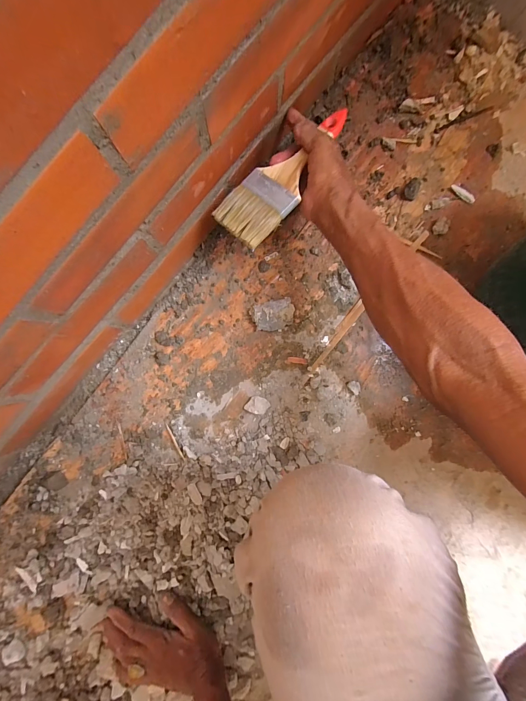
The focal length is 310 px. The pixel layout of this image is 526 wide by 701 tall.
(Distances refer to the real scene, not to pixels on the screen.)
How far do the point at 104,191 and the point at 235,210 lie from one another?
0.172 metres

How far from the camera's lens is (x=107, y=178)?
0.808 ft

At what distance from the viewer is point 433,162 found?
0.476m

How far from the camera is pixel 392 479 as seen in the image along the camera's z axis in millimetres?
470

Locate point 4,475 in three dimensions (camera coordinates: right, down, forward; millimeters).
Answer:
(-396, 191, 472)

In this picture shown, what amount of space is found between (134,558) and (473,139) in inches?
32.05

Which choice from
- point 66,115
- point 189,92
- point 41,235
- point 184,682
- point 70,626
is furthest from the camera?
point 70,626

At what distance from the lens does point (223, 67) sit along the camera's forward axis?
0.268 metres

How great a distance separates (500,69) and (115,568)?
95.2 cm

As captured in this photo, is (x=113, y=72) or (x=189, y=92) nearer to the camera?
(x=113, y=72)

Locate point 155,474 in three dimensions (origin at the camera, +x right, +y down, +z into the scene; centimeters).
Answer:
(-16.0, 18.5, 45.9)

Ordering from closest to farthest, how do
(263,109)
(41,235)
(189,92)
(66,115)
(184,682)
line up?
(66,115), (41,235), (189,92), (263,109), (184,682)

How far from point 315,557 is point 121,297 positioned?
1.205ft

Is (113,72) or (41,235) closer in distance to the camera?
(113,72)

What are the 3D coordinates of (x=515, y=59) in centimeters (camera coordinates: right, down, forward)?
(39.2, -45.1, 47.7)

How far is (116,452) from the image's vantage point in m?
0.472

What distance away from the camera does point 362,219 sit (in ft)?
1.105

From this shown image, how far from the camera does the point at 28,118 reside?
17.4 centimetres

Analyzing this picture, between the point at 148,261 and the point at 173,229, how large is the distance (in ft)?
0.171

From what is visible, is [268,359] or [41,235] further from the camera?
[268,359]

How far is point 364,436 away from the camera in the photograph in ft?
1.550

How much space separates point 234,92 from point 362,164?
0.829 feet

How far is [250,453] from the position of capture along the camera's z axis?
46.2 cm
